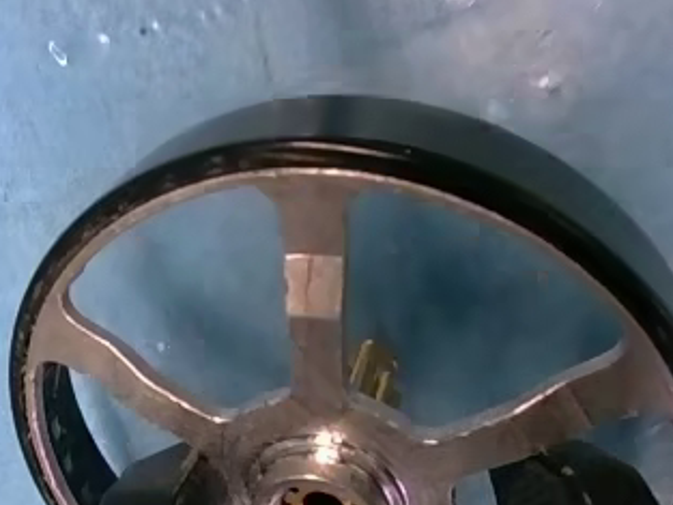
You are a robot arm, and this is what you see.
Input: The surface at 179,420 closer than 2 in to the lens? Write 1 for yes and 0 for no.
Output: 0
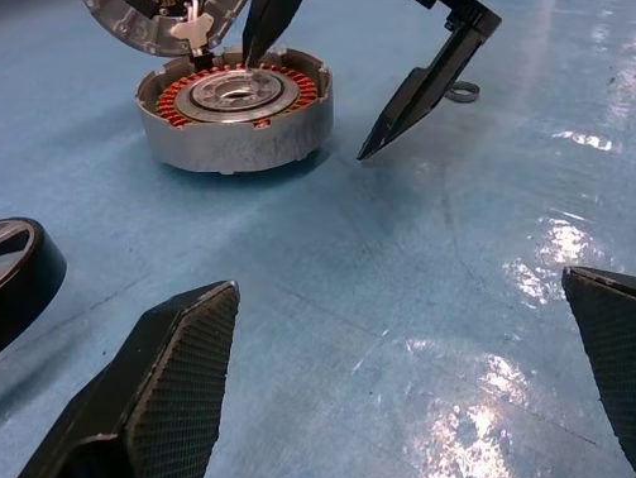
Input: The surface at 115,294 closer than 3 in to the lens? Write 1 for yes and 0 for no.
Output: 0
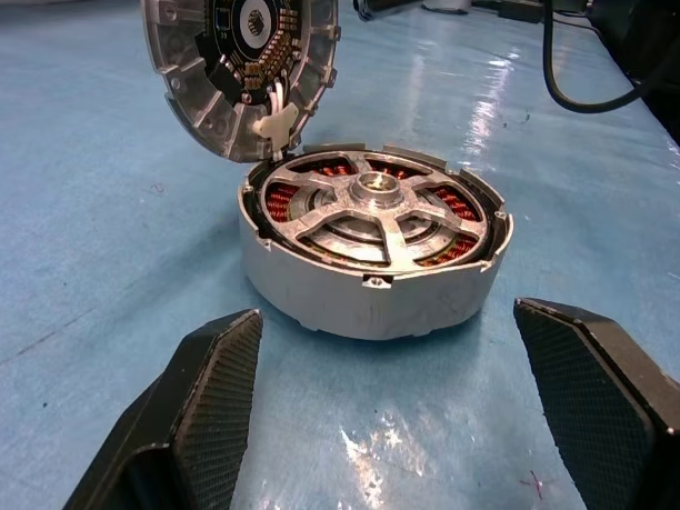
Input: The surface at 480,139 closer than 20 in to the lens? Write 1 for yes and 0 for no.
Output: 1
